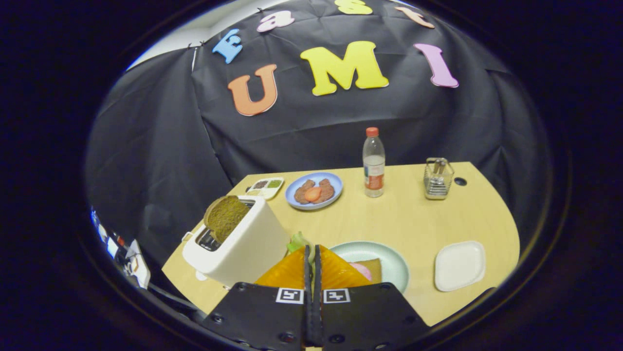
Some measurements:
How far apart, point to point, are the surface at [439, 186] and the surface at [350, 192]? Around 29.8 cm.
Distance of the surface at [408, 247] from camera < 20 cm? Nope.
Please tell me the depth of the surface at [350, 192] as seen from the camera. Looks like 52.3 cm.
Where along the depth axis is the surface at [294, 174], counting from the camera? Its depth is about 75.5 cm.
What distance separates the surface at [445, 155] from the camera? Maybe 60.4 cm.
